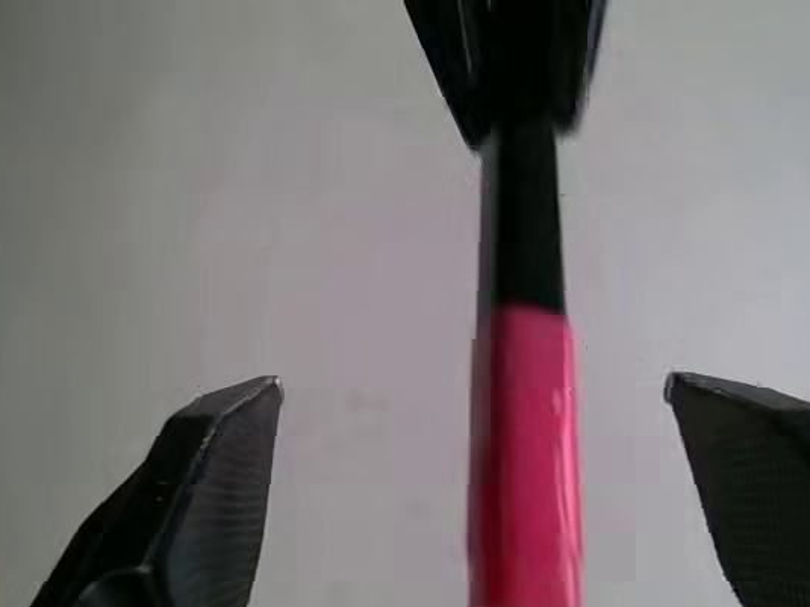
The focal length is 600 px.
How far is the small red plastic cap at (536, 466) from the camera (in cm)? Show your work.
True size ≈ 1.5 cm
Edges: (473, 466), (577, 466)
Size in the image = 577 - 473 = 104 px
Depth = focal length × true size / size in the image = 600 × 1.5 / 104 = 8.7 cm
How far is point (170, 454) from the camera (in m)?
0.070
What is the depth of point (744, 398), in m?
0.081
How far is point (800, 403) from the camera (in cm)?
7.6
